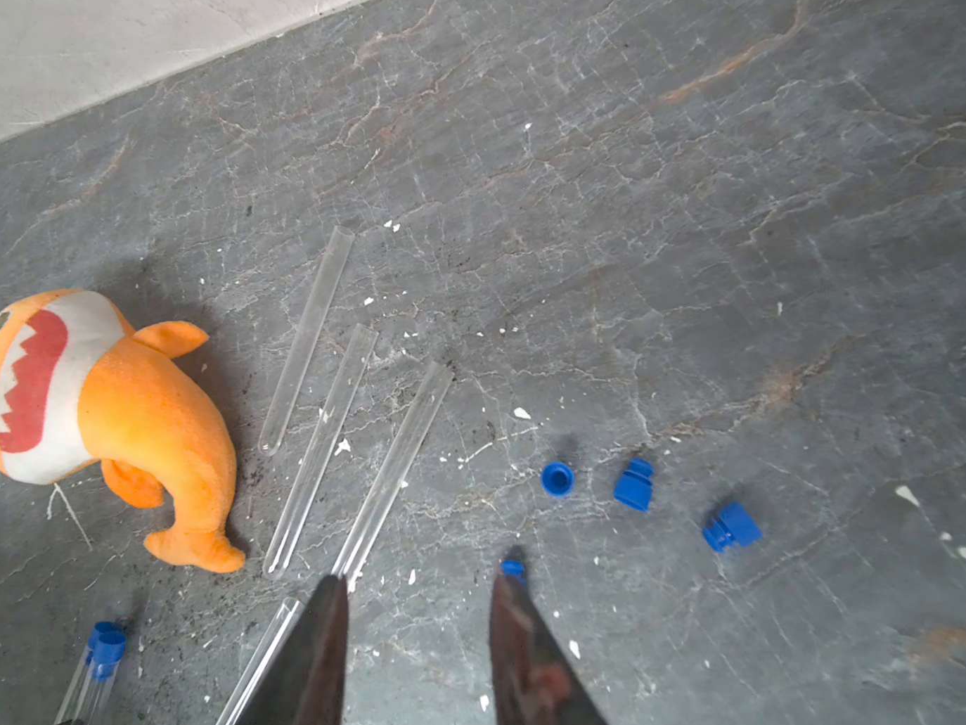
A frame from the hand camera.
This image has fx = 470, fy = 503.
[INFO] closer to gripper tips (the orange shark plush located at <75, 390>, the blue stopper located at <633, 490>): The blue stopper.
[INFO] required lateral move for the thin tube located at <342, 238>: Left.
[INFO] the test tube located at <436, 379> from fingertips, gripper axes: Right 0.5 centimeters, down 6.1 centimeters, forward 17.0 centimeters.
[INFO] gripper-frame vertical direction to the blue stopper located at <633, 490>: Down.
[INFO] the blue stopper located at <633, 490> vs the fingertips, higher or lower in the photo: Higher.
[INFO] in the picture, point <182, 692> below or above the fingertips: Below.
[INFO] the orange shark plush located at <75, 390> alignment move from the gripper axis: Left 20.9 centimeters, down 7.0 centimeters.
